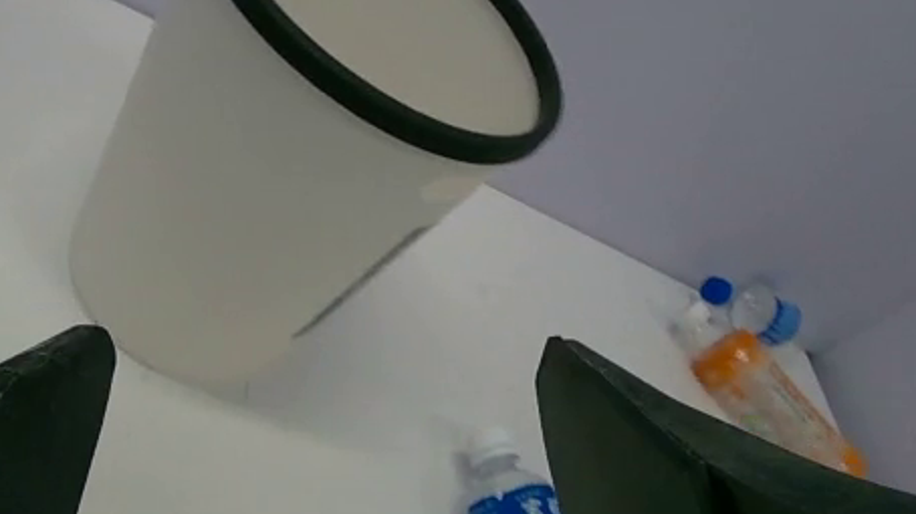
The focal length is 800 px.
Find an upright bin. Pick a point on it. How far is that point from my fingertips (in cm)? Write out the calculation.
Where the fingertips would meet: pixel (320, 350), depth: about 14.9 cm
Upright bin: pixel (315, 134), depth: about 31.3 cm
Ahead = object depth - fingertip depth = 31.3 - 14.9 = 16.4 cm
Right of the fingertips: about -0.9 cm
Down from the fingertips: about -6.7 cm
Straight-line distance = sqrt(ahead^2 + right^2 + down^2) = sqrt(16.4^2 + (-0.9)^2 + (-6.7)^2) = 17.7 cm
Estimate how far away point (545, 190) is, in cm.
79.5
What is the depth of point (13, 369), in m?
0.118
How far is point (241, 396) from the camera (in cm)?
48.6
